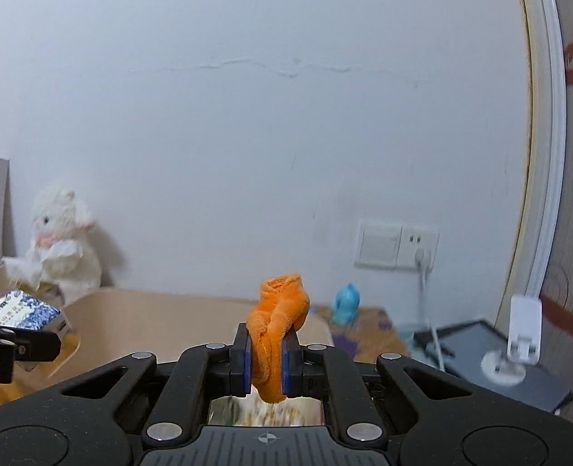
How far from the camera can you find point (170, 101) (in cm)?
58.3

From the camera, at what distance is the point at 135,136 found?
595 millimetres

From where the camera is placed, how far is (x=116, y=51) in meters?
0.550

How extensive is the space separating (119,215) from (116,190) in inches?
2.01

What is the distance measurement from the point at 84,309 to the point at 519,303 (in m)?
0.677

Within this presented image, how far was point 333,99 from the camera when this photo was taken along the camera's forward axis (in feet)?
1.944

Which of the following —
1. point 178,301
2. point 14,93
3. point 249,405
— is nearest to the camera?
point 249,405

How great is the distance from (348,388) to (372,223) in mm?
601

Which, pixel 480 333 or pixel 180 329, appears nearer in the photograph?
pixel 180 329

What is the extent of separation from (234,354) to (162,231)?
1.950 feet

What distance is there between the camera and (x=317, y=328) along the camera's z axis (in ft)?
1.125

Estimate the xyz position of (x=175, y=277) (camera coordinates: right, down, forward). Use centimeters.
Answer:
(-22.8, 9.0, 66.7)

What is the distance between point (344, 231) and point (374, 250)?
73 millimetres

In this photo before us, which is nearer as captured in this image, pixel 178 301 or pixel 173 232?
pixel 178 301

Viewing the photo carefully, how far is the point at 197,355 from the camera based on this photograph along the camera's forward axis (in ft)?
0.292

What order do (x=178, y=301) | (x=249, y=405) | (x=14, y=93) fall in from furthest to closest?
(x=14, y=93)
(x=178, y=301)
(x=249, y=405)

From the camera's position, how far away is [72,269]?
1.761ft

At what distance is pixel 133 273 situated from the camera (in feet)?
2.178

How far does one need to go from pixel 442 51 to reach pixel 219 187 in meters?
0.534

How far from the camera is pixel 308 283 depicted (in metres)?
0.677

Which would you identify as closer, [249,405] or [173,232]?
[249,405]

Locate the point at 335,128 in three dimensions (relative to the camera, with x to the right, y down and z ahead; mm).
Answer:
(92, -194, 606)

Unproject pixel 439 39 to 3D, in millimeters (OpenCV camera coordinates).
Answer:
(315, -398, 560)
